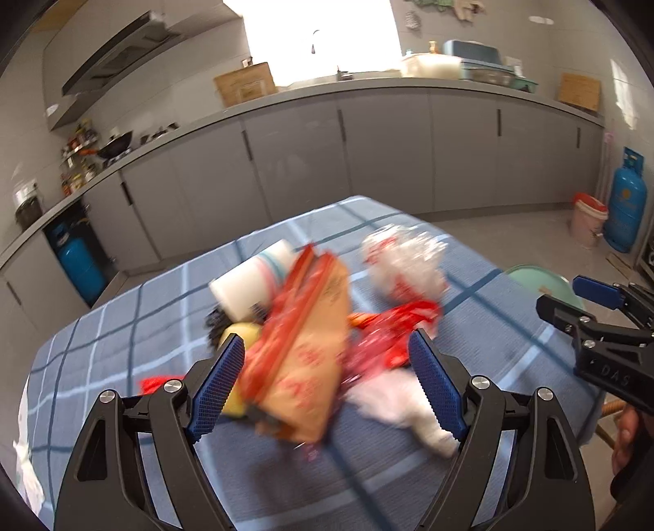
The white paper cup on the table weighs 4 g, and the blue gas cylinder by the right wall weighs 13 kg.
Q: What's the range from the camera to pixel 343,395 (meters)?
A: about 0.181 metres
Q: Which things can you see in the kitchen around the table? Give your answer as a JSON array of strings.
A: ["grey cabinets", "countertop", "range hood", "window", "blue gas cylinders", "bucket with a red lid", "cutting boards", "black pan"]
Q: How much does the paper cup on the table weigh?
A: The paper cup weighs 4 g.
Q: How far does the camera sit from the white tissue seen at 401,404 (meters)?
A: about 0.165 metres
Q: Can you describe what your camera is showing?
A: A gripper with two blue-padded fingers is held over a table with a checked cloth, where wrappers, a paper cup and other rubbish are piled up in a kitchen with grey cabinets.
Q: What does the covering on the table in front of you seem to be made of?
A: It seems to be made of woven fabric.
